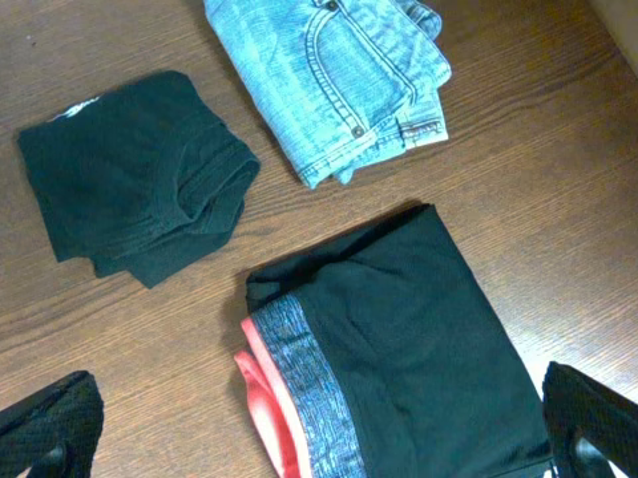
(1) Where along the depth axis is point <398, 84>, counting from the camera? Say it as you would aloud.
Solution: Thirty-five centimetres
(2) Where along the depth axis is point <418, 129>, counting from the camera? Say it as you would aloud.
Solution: Thirty-six centimetres
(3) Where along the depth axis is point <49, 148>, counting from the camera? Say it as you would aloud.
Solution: Thirty-three centimetres
